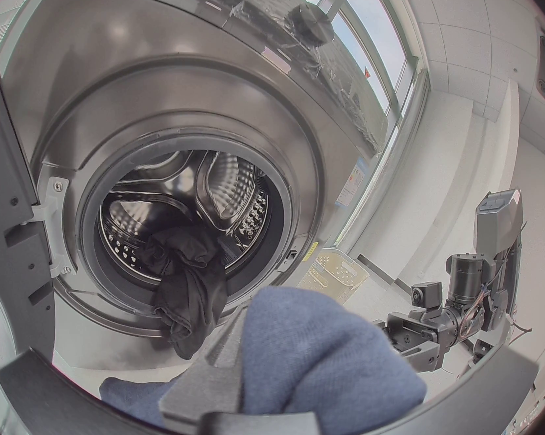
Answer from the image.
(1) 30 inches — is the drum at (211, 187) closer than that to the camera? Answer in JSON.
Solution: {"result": true}
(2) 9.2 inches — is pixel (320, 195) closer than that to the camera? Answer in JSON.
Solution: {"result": false}
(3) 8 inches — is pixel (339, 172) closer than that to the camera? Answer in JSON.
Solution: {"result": false}
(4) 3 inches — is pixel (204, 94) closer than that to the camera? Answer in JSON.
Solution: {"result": false}
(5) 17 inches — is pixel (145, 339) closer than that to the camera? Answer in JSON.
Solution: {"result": true}
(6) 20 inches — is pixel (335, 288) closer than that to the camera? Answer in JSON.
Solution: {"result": false}
